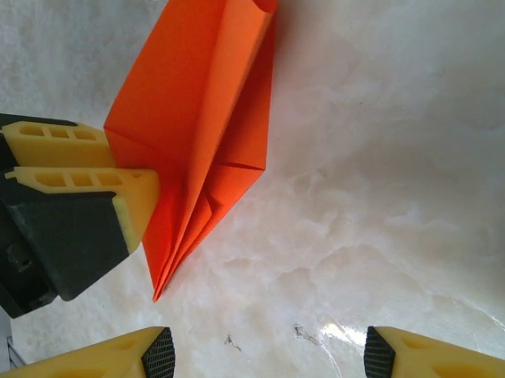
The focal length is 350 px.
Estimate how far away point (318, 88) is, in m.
0.141
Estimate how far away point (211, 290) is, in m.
0.204
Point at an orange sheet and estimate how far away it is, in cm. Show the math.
Location: (189, 116)
Opposite edges: (108, 138), (265, 150)
Span in pixels = √((265 - 108)² + (150 - 138)²) = 157 px
True span ≈ 7.5 cm
Depth = focal length · true span / span in pixels = 350 · 7.5 / 157 = 16.7 cm
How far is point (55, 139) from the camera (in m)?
0.166
